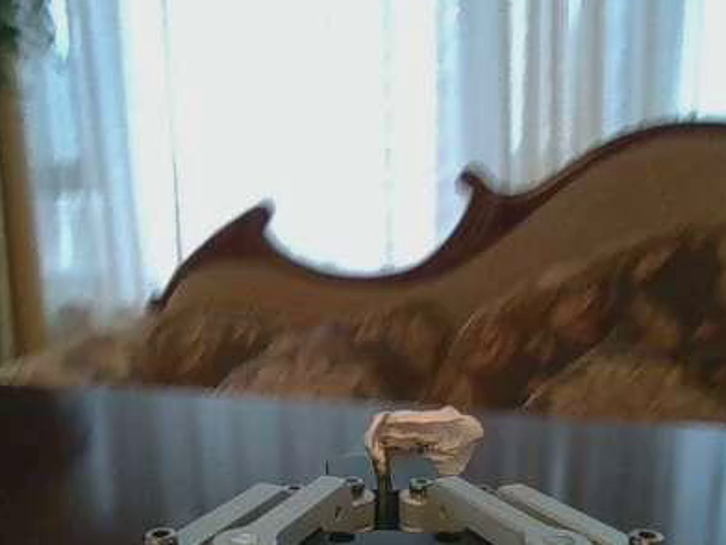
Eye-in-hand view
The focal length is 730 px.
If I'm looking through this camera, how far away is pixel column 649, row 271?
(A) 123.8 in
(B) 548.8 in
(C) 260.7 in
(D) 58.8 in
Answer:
D
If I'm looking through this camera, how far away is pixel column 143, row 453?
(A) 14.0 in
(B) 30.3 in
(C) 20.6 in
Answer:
C
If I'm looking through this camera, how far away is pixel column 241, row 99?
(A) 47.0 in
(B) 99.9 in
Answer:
B
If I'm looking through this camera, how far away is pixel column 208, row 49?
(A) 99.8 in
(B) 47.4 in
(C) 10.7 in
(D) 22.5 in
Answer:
A
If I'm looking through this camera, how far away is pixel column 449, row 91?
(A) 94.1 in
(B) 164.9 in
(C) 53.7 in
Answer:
A
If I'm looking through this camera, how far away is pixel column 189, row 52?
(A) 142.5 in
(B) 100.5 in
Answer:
B
